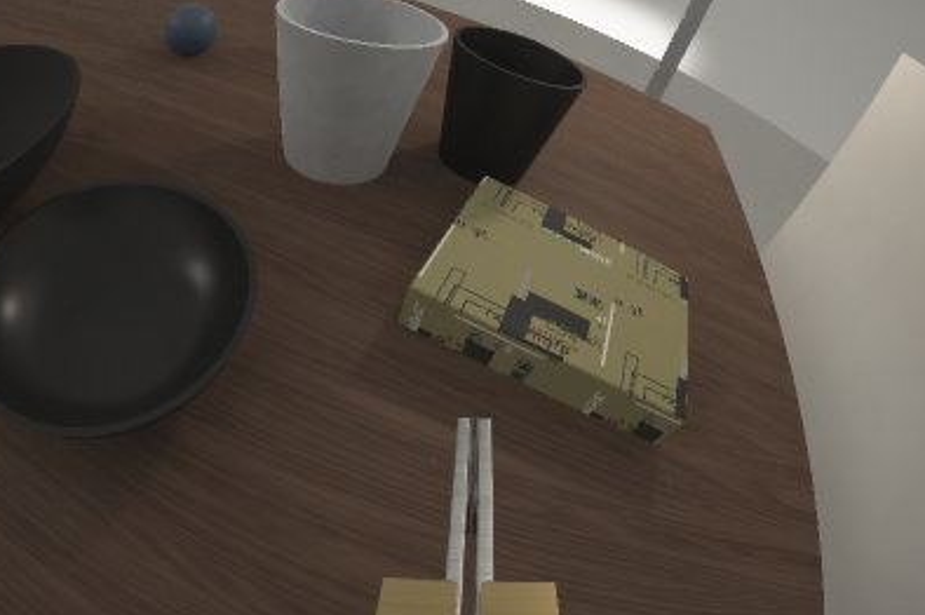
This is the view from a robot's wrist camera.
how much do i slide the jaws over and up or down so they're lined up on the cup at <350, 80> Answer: left: 2.3 inches, up: 4.0 inches
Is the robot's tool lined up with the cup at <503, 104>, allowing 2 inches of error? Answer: no
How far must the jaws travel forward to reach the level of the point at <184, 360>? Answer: 1.0 inches
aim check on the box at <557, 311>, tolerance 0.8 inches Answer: no
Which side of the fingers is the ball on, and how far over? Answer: left: 8.2 inches
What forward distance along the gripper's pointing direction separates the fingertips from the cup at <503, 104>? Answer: 6.3 inches
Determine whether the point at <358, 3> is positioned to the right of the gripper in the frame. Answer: no
